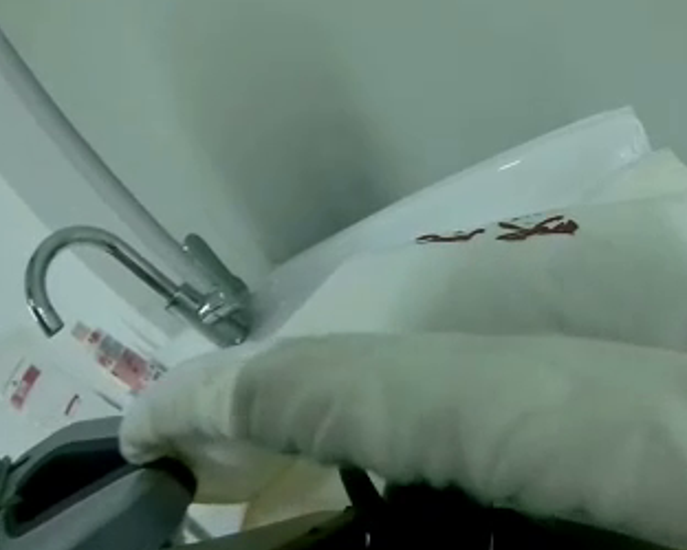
<question>Along the viewing direction, how far away is the surface at x=216, y=122?
Options: 49.9 centimetres | 101.7 centimetres</question>
<answer>49.9 centimetres</answer>
<question>I need to know: is the surface at x=166, y=326 over 40 centimetres from the camera?
Options: Yes | No</question>
<answer>Yes</answer>
<question>The surface at x=393, y=49 is how far from the camera?
Options: 36.1 centimetres | 23.8 centimetres</question>
<answer>36.1 centimetres</answer>
<question>What's the depth of the surface at x=373, y=53 in this frame?
Options: 37.1 centimetres | 25.8 centimetres</question>
<answer>37.1 centimetres</answer>
<question>Need depth of the surface at x=131, y=302 from the camera.
Options: 210.2 centimetres | 62.9 centimetres | 115.0 centimetres | 384.2 centimetres</question>
<answer>62.9 centimetres</answer>
<question>how far is the surface at x=166, y=326 from the surface at x=146, y=159 in real life
Options: 31.6 centimetres | 15.9 centimetres | 11.2 centimetres | 22.4 centimetres</question>
<answer>31.6 centimetres</answer>
<question>Looking at this photo, what's the depth of the surface at x=146, y=159?
Options: 59.1 centimetres | 29.1 centimetres</question>
<answer>59.1 centimetres</answer>
